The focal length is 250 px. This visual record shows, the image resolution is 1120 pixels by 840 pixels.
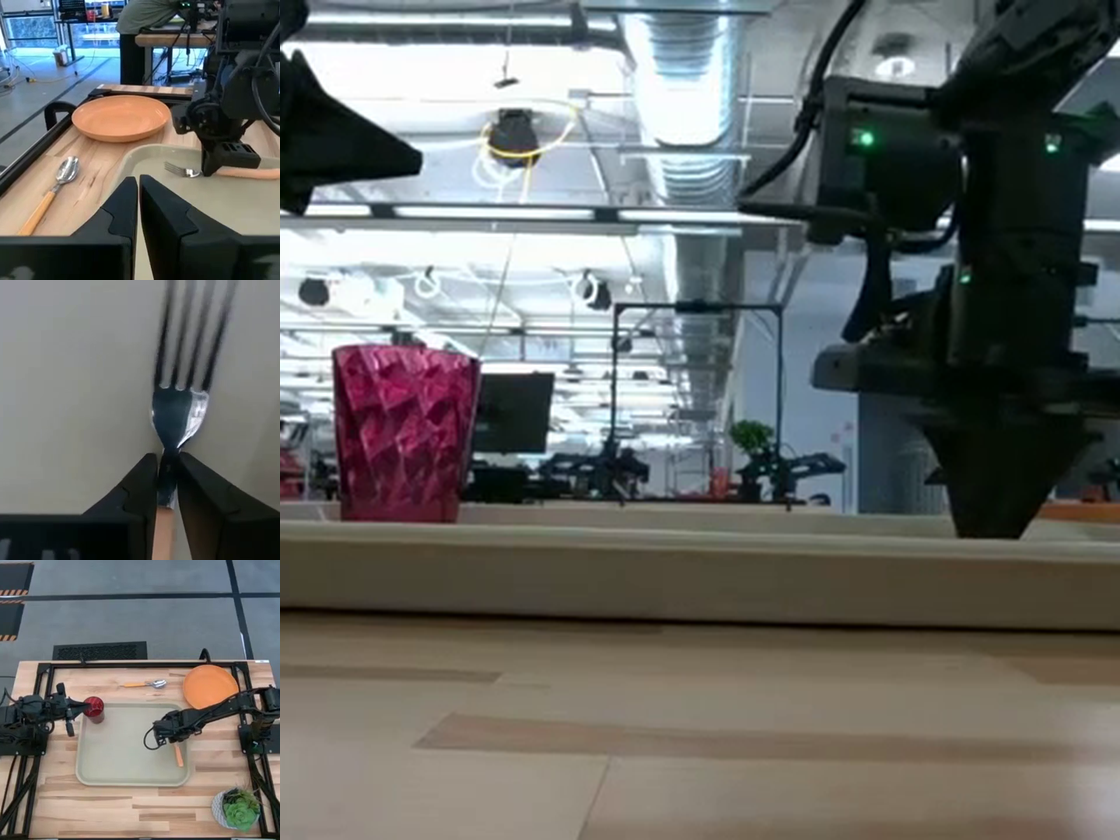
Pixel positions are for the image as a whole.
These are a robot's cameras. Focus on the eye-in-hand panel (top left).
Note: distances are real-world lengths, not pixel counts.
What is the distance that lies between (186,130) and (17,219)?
301 mm

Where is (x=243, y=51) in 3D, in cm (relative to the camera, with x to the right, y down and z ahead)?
(12.9, -11.1, 33.2)

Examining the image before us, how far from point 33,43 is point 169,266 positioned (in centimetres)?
568.9

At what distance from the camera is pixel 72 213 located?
0.395 metres

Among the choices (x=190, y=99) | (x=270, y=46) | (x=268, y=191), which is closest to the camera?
(x=270, y=46)

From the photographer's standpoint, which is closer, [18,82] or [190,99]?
[190,99]

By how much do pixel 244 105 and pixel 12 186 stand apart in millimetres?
406

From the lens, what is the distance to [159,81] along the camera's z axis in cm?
280.5

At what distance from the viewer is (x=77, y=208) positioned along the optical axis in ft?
1.330

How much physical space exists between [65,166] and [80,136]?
0.493ft

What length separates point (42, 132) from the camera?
242.4cm

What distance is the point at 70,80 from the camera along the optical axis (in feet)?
12.627

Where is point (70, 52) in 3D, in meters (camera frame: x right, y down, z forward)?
(-1.343, -1.679, 4.726)

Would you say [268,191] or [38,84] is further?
[38,84]

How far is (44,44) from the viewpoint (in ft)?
16.149

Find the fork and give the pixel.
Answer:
(243, 173)

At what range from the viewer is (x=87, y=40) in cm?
479.1

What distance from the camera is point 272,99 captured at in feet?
0.986
